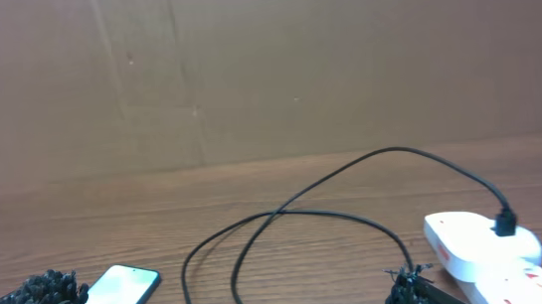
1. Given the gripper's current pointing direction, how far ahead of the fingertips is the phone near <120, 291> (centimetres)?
Approximately 19.8 centimetres.
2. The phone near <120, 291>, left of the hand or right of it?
The answer is left.
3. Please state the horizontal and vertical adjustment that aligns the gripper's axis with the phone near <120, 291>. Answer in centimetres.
It's 13.0 centimetres left and 20.2 centimetres down in the gripper's frame.
